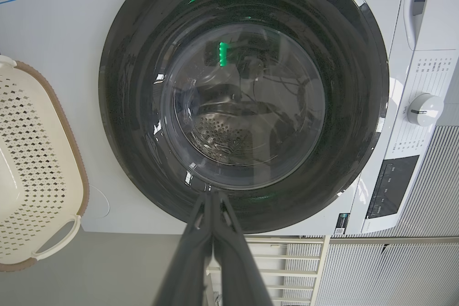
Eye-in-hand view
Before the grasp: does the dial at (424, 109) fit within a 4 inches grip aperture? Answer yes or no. yes
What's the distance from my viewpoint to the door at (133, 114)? 14.3 inches
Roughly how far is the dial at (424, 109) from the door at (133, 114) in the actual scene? 17.9 inches
